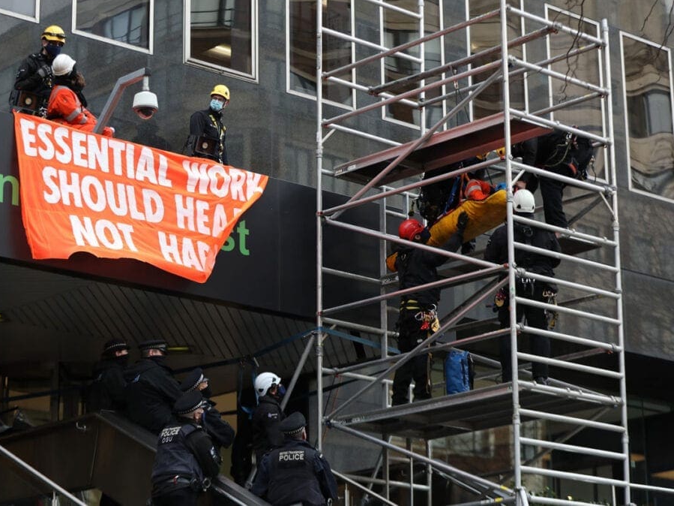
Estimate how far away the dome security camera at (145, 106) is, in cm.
1512.5
